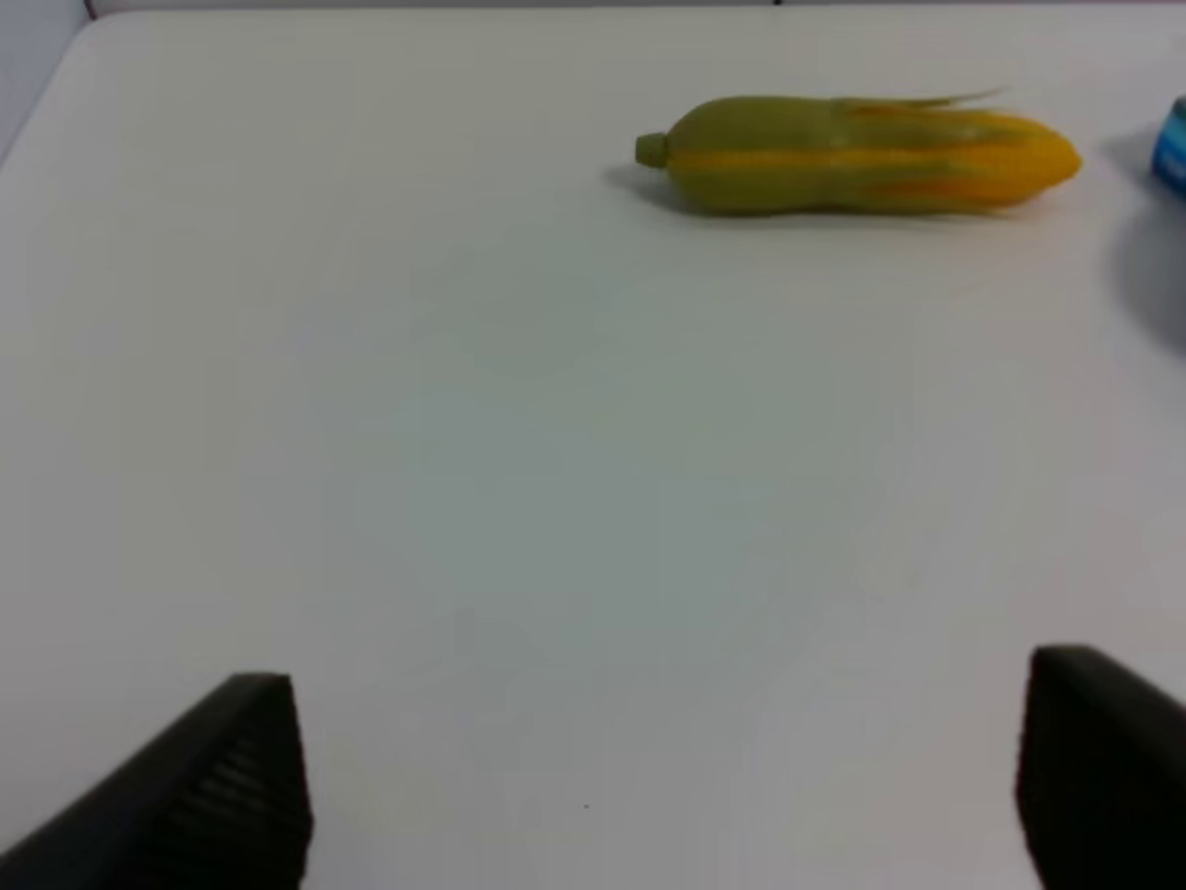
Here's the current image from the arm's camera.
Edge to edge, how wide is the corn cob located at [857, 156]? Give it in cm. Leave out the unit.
4.7
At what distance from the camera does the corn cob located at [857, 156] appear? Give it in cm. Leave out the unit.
46.9
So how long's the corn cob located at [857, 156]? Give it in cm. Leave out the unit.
18.5
